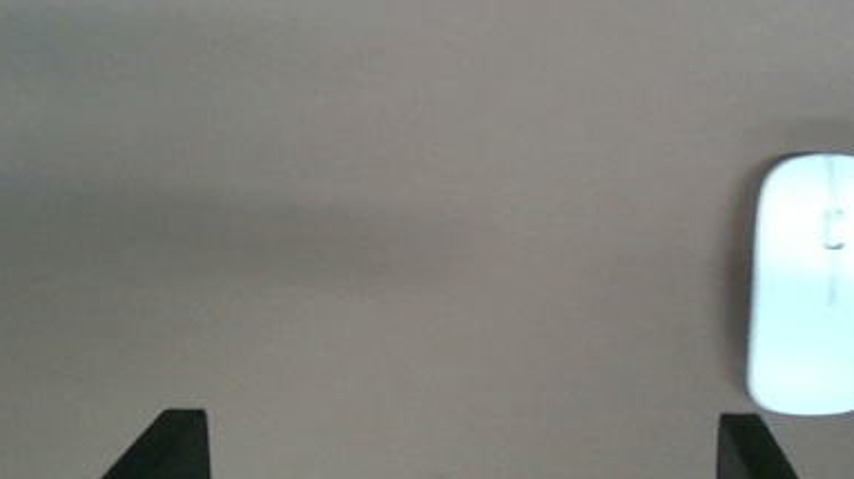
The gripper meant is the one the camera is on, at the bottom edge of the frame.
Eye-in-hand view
How far apart sideways are the gripper tips and the mouse at pixel x=828, y=281, and in what direction, in inches? Digits only. Count right as positive.
Answer: 5.1
What's the remaining forward stroke to the mouse at pixel x=828, y=281, in inches? Digits only.
Answer: 6.7
